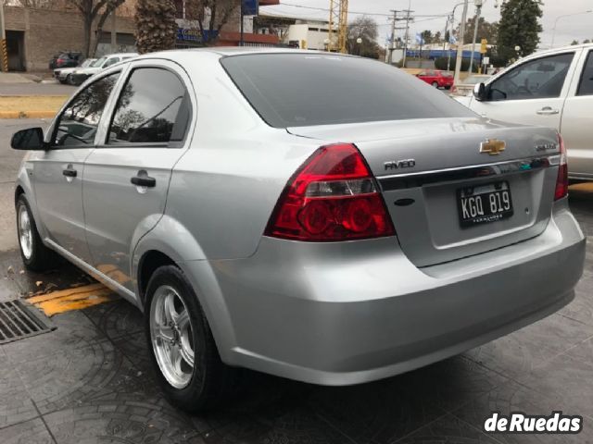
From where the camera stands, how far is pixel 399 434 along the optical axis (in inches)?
105

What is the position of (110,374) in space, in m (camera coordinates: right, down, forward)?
(-1.01, 0.83, 3.16)

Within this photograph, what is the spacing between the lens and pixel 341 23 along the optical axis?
6919 cm

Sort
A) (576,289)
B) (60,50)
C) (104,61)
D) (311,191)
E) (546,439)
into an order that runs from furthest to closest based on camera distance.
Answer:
1. (60,50)
2. (104,61)
3. (576,289)
4. (546,439)
5. (311,191)

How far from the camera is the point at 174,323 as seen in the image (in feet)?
9.37

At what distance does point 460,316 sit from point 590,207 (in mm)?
5691

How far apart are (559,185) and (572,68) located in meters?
4.50

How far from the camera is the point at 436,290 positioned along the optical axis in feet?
7.32

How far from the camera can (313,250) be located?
2.12 meters

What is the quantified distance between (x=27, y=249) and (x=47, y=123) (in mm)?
11273

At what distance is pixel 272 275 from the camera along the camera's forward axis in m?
2.20

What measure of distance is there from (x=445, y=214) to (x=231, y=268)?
91 cm

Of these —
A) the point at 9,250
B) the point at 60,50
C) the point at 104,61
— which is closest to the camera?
the point at 9,250

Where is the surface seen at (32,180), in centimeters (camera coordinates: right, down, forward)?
(-198, -31, 438)

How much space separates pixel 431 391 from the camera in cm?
305

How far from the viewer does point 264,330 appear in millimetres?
2279

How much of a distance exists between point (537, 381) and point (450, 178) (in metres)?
1.47

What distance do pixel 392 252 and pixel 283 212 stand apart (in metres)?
0.45

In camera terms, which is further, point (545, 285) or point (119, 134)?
point (119, 134)

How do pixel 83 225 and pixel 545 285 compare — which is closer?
pixel 545 285

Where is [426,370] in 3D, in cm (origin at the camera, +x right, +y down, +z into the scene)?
(73, 84, 327)

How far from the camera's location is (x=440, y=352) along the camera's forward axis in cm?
232

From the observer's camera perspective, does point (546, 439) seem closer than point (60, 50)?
Yes
